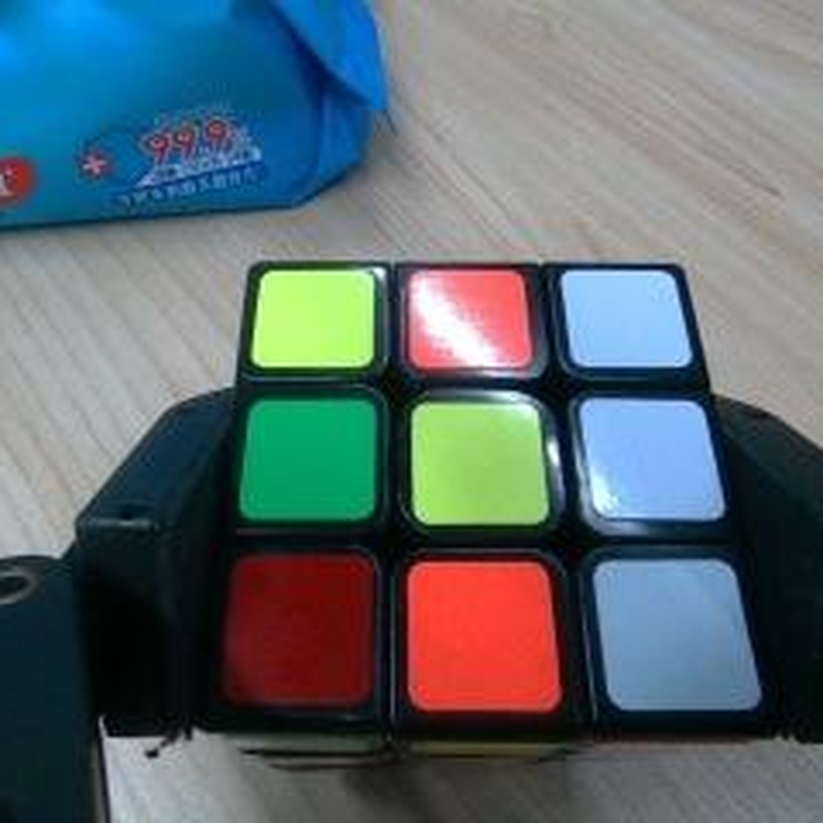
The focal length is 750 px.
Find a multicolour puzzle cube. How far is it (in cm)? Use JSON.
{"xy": [481, 608], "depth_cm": 6.8}
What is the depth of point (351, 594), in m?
0.070
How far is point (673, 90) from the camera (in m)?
0.241
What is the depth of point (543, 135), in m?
0.226
